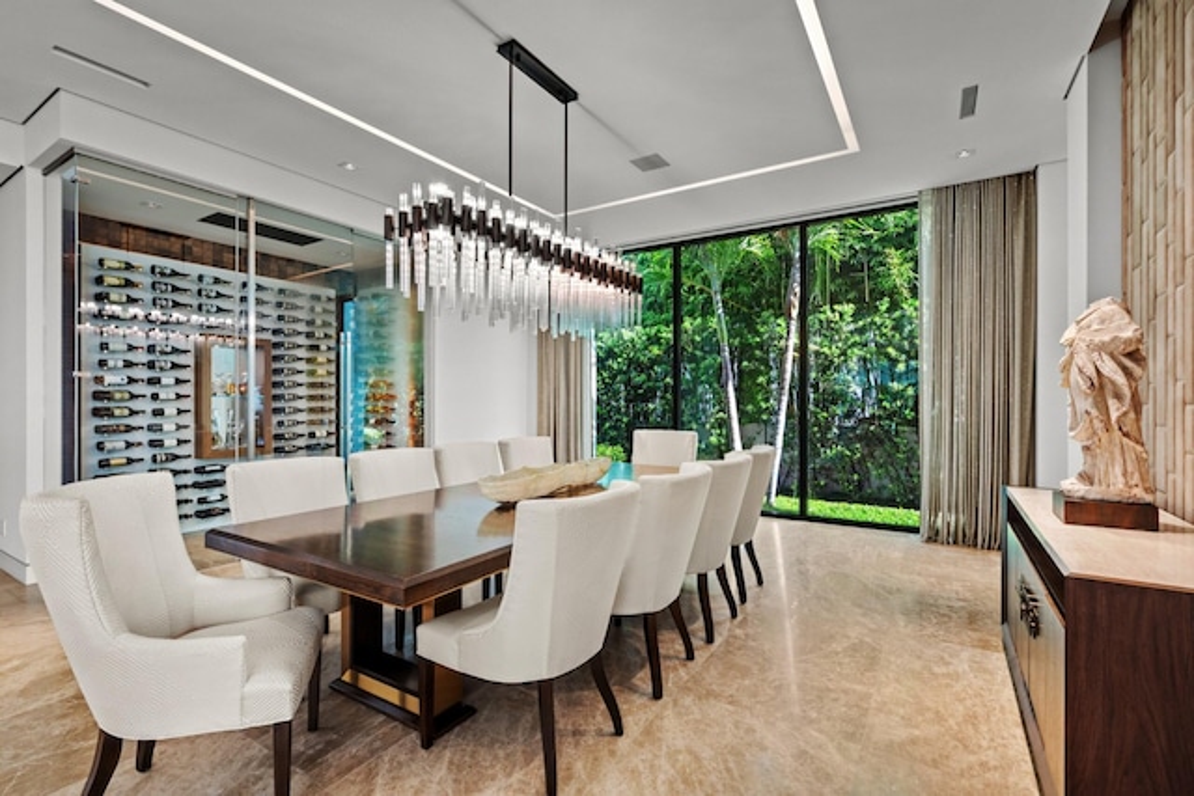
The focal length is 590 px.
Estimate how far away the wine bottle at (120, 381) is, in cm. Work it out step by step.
Edge pixels: (91, 379), (145, 381)
True size ≈ 35.9 cm
Size in the image = √((145 - 91)² + (381 - 379)²) = 54 px
Distance from the camera = focal length × true size / size in the image = 590 × 35.9 / 54 = 392.2 cm
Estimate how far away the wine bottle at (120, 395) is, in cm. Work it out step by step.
Edge pixels: (91, 396), (144, 396)
True size ≈ 34.8 cm
Size in the image = 144 - 91 = 53 px
Distance from the camera = focal length × true size / size in the image = 590 × 34.8 / 53 = 387.4 cm
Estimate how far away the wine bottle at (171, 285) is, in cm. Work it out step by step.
Edge pixels: (150, 286), (192, 285)
True size ≈ 29.6 cm
Size in the image = √((192 - 150)² + (286 - 285)²) = 42 px
Distance from the camera = focal length × true size / size in the image = 590 × 29.6 / 42 = 415.8 cm
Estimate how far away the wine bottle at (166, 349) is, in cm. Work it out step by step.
Edge pixels: (146, 351), (192, 348)
True size ≈ 32.1 cm
Size in the image = √((192 - 146)² + (351 - 348)²) = 46 px
Distance from the camera = focal length × true size / size in the image = 590 × 32.1 / 46 = 411.7 cm
